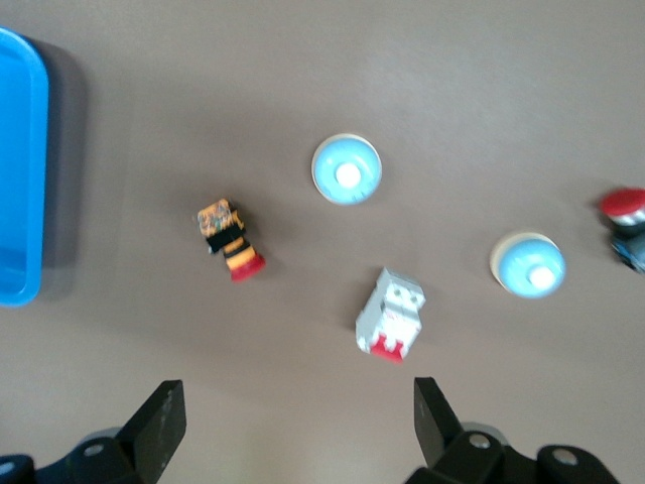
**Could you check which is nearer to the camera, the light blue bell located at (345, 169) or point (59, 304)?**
the light blue bell located at (345, 169)

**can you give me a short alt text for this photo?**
small toys and round blue objects scattered on a plain grey-beige surface, with black gripper parts at the bottom edge.

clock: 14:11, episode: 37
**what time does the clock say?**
14:11

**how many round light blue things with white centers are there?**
two

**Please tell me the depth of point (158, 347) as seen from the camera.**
445 mm

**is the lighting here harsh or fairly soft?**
it's fairly soft, with gentle blurry shadows around the objects.

